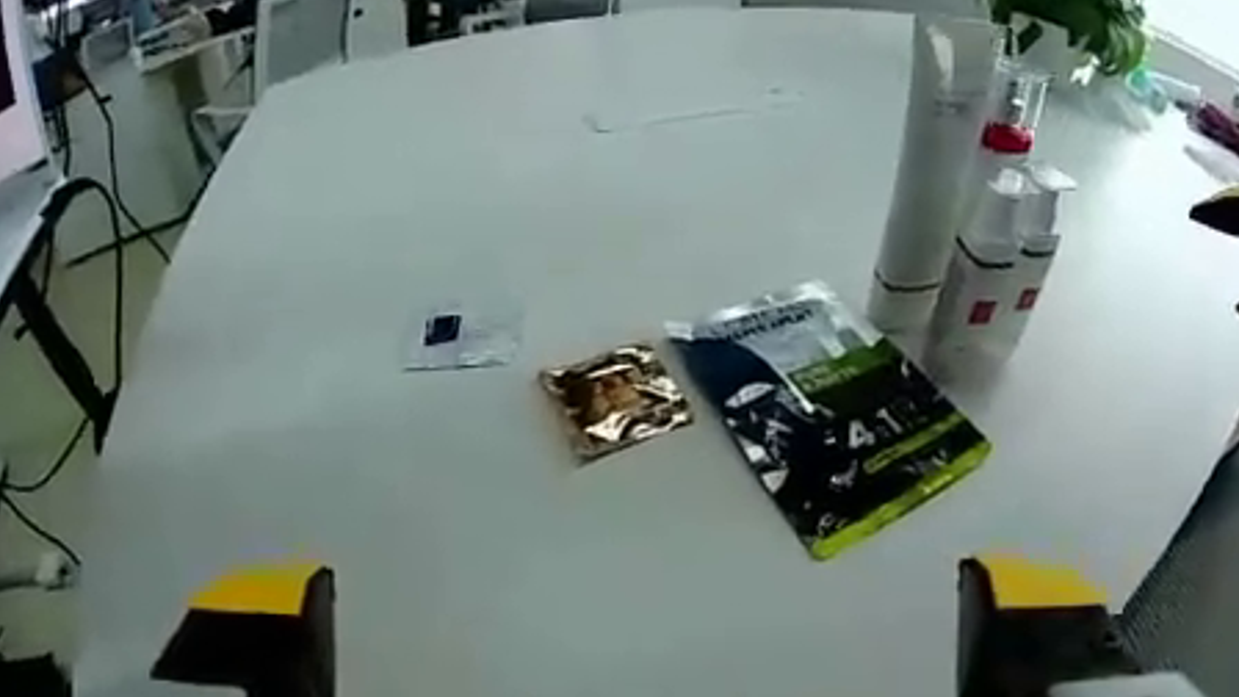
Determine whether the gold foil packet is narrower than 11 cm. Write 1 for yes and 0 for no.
1
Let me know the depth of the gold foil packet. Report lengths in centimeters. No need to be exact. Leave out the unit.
29
